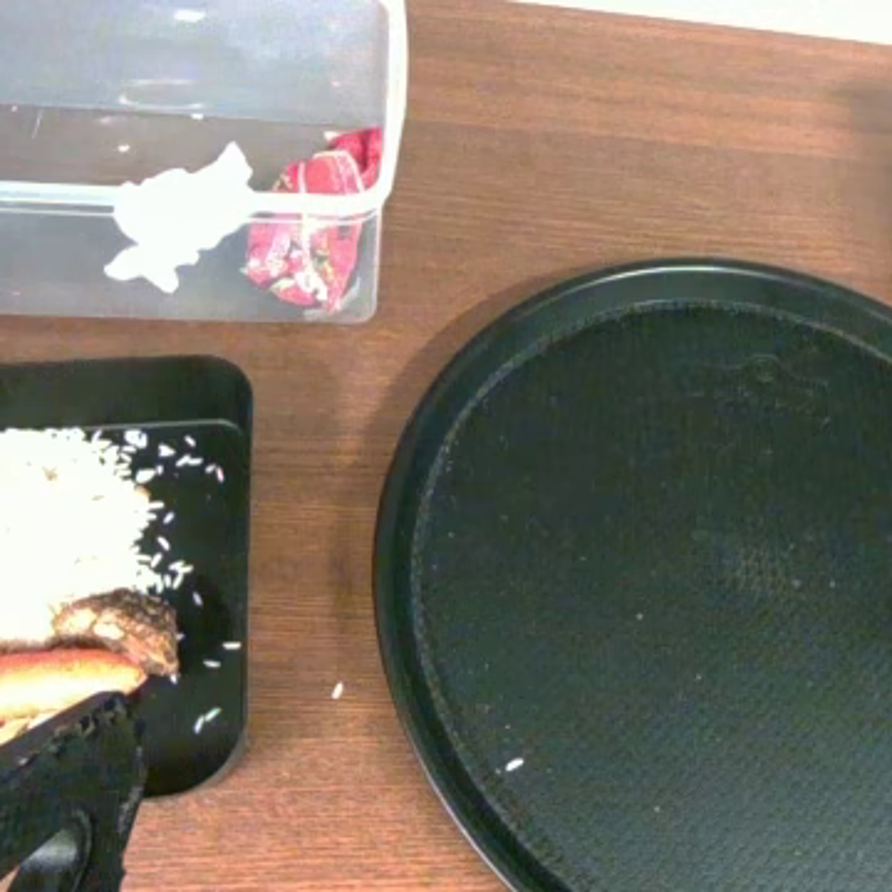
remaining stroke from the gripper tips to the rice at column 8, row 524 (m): 0.220
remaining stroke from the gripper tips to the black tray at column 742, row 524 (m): 0.271
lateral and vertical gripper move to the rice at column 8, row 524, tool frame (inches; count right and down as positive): (-8.9, +4.2)
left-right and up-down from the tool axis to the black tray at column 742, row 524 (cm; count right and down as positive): (+10.2, +13.7)
